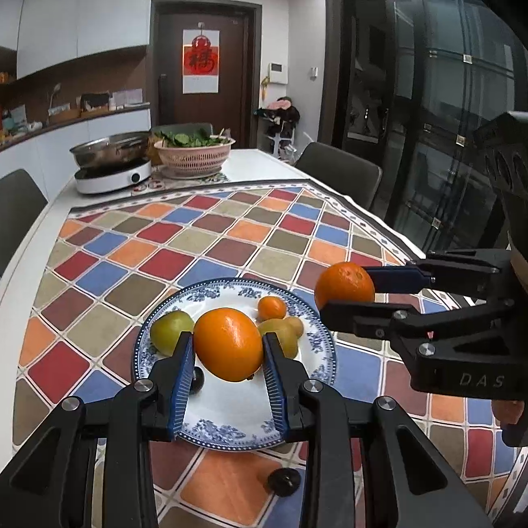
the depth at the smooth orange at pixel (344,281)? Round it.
0.13 m

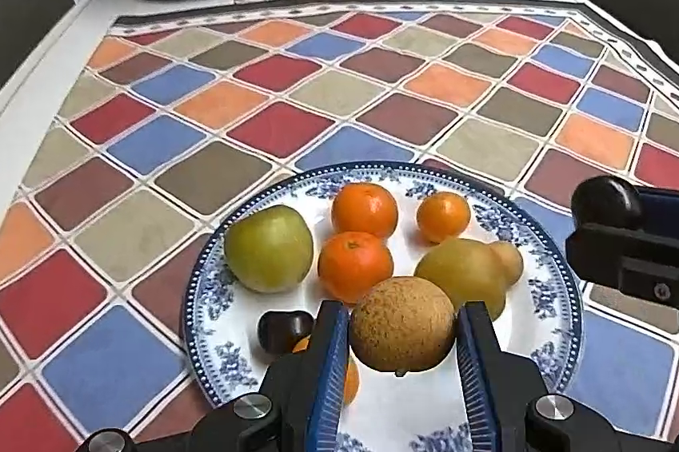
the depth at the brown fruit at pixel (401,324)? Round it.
0.11 m

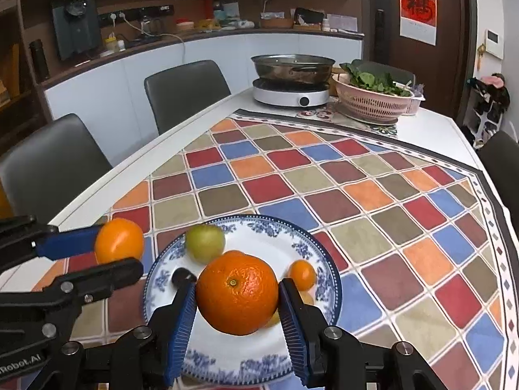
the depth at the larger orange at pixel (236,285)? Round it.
0.10 m

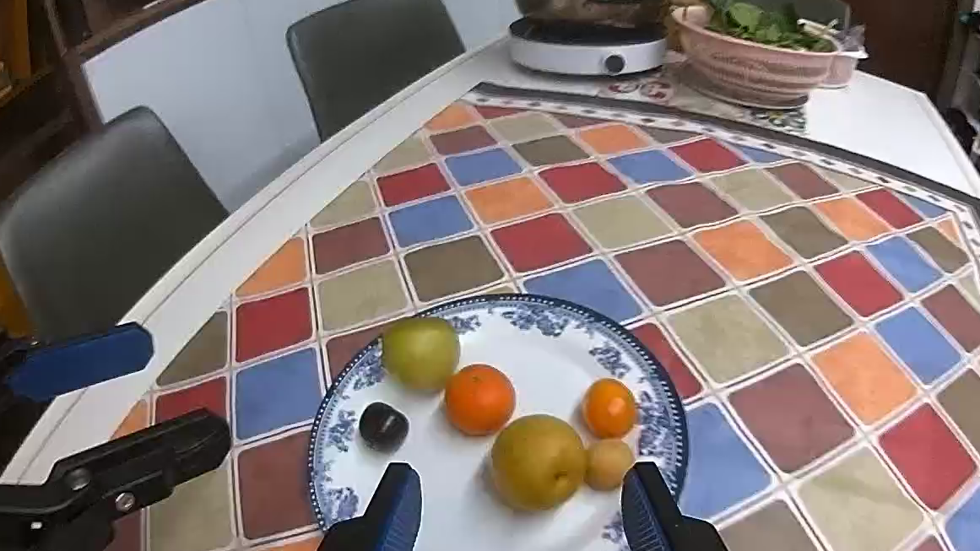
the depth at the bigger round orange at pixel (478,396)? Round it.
0.28 m

